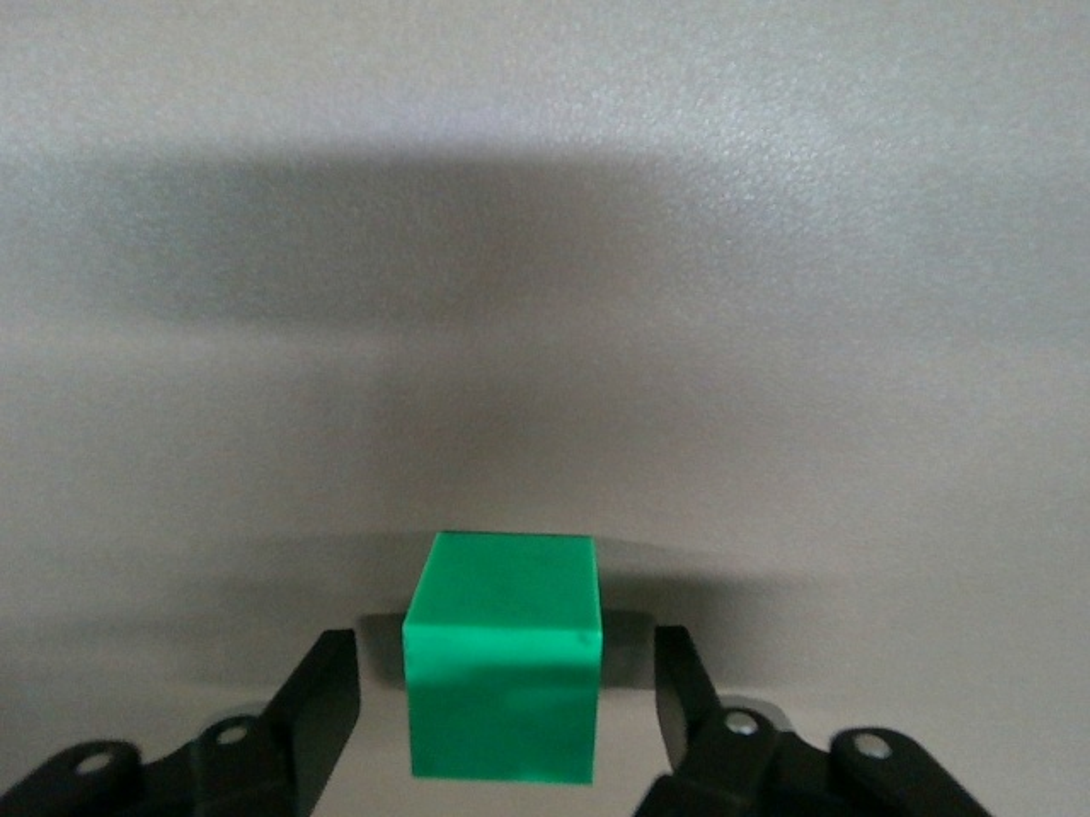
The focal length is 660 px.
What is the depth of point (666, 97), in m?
0.12
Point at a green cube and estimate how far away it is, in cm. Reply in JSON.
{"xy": [501, 634], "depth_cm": 11.7}
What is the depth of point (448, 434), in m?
0.14
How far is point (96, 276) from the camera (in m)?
0.13
